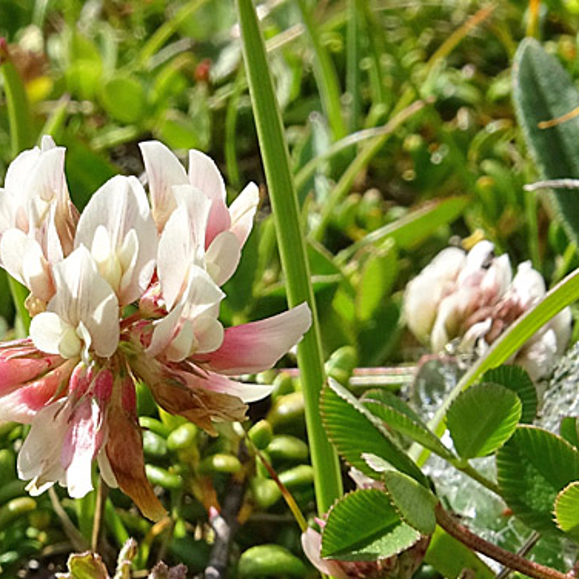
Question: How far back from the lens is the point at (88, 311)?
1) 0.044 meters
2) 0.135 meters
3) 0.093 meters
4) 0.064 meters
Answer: 3

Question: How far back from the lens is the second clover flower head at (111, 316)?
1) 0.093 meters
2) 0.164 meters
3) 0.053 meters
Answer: 1

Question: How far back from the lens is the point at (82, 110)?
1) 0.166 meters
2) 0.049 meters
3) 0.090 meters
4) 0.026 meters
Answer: 1

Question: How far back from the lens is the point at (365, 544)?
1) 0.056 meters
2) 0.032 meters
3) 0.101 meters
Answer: 3

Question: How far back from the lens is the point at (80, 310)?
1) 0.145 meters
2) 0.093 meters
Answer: 2

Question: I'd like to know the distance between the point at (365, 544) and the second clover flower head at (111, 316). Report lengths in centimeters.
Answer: 2.1 centimeters

